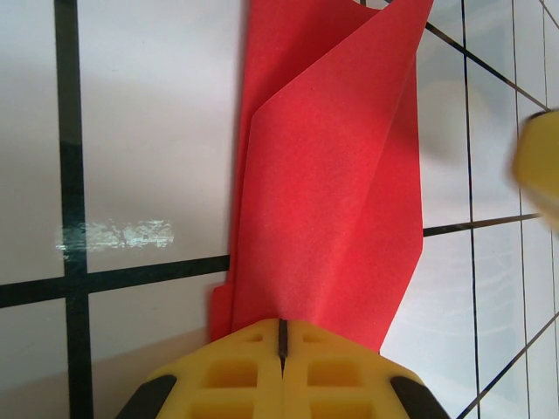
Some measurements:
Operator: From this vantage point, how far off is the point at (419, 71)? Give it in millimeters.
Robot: Approximately 160 millimeters.
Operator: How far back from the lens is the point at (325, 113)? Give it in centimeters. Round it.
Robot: Approximately 10 centimeters.
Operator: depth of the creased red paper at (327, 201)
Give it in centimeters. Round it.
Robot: Approximately 10 centimeters.
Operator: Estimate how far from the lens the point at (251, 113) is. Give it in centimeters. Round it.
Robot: Approximately 9 centimeters.
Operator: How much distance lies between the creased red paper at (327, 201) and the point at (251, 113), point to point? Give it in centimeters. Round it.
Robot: Approximately 3 centimeters.
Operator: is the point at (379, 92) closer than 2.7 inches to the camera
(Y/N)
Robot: N.
